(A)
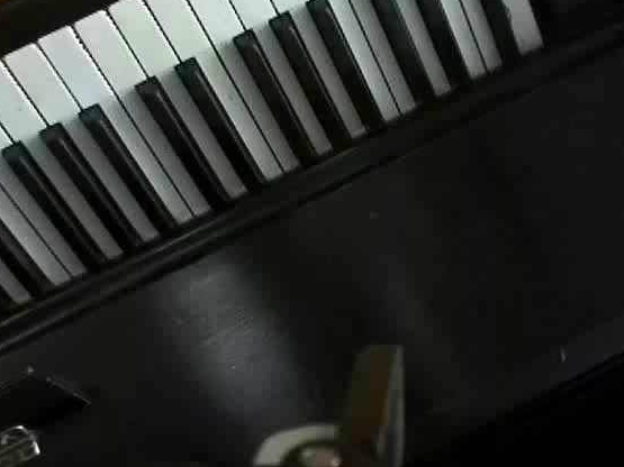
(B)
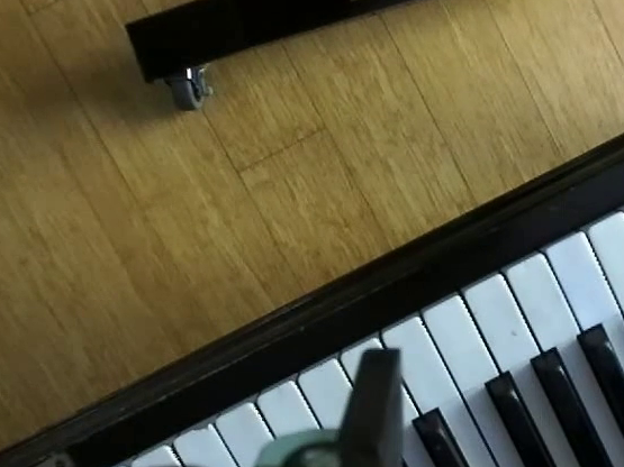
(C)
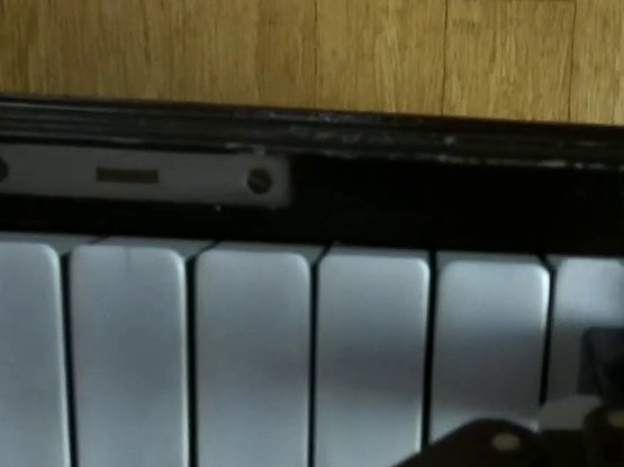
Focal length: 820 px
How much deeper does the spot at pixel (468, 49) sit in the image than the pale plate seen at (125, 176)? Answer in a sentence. With the pale plate seen at (125, 176) set to zero depth, the spot at pixel (468, 49) sits at 683 millimeters.
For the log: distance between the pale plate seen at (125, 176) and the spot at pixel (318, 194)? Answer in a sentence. The pale plate seen at (125, 176) and the spot at pixel (318, 194) sit about 40 millimeters from each other.
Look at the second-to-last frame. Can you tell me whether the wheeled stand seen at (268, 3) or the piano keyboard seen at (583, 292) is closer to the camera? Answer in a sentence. Comparing how far the wheeled stand seen at (268, 3) and the piano keyboard seen at (583, 292) are from the camera, the nearer is the piano keyboard.
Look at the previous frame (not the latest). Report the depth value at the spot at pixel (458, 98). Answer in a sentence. The camera depth at the spot at pixel (458, 98) is 1134 millimeters.
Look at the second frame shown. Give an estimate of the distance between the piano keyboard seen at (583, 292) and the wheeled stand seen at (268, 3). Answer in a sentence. The direct distance between the piano keyboard seen at (583, 292) and the wheeled stand seen at (268, 3) works out to 718 millimeters.
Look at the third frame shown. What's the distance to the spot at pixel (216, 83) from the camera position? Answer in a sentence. The spot at pixel (216, 83) is at a depth of 905 millimeters.
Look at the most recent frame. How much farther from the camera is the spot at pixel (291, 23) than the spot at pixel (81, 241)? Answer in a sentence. Subtracting the depth of the spot at pixel (81, 241) from that of the spot at pixel (291, 23) gives 717 millimeters.
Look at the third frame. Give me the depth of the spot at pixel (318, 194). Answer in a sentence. The estimated depth of the spot at pixel (318, 194) from the camera is 180 millimeters.
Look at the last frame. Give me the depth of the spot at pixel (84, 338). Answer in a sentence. The spot at pixel (84, 338) lies at roughly 169 millimeters from the camera.
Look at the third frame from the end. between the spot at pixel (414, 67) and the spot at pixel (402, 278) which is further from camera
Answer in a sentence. Between the spot at pixel (402, 278) and the spot at pixel (414, 67), the one that lies farther from the camera is the spot at pixel (414, 67).
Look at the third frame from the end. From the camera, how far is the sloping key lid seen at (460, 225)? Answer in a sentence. The sloping key lid seen at (460, 225) is at a depth of 515 millimeters.
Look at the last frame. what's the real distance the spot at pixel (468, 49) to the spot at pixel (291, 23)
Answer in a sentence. The spot at pixel (468, 49) and the spot at pixel (291, 23) are 186 millimeters apart.
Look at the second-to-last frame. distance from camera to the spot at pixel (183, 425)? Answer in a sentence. The camera is separated from the spot at pixel (183, 425) by 442 millimeters.
